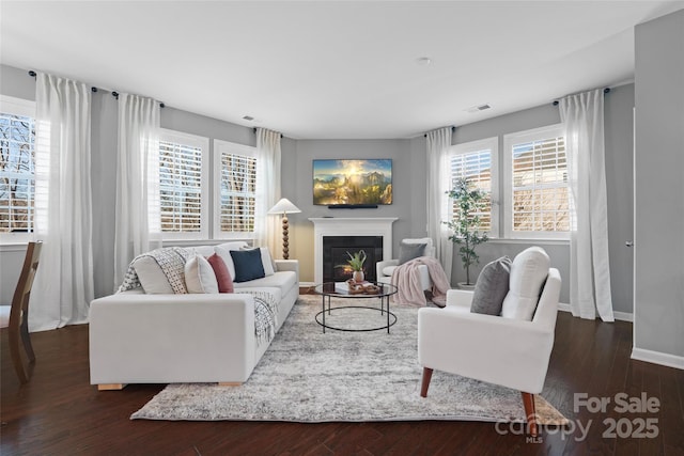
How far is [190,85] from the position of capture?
3926 millimetres

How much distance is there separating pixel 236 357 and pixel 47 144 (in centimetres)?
340

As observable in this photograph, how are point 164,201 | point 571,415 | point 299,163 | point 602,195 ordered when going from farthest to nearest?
point 299,163
point 164,201
point 602,195
point 571,415

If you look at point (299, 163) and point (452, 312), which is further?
point (299, 163)

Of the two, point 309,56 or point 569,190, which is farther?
point 569,190

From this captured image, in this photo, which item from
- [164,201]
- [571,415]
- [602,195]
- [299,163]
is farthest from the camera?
[299,163]

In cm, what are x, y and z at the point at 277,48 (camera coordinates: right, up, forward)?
(-60, 166, 309)

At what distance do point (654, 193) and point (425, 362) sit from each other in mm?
2411

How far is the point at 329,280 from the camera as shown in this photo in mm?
6070

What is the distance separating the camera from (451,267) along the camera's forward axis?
5.47 meters

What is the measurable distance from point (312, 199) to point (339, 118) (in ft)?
5.62

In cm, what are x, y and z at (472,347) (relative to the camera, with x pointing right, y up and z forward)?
(75, -68, 190)

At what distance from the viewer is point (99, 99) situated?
13.3 ft

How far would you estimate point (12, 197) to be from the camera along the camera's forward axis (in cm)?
350

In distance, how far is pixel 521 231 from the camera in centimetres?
486

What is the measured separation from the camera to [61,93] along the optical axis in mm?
3740

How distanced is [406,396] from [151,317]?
171 cm

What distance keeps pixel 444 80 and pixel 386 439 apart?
3589 millimetres

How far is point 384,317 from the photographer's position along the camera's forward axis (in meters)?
3.89

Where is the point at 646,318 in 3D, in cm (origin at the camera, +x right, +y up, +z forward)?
(249, -74, 273)

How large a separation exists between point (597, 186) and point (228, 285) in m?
4.28

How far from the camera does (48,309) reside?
3.57 metres

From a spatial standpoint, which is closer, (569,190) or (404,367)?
(404,367)
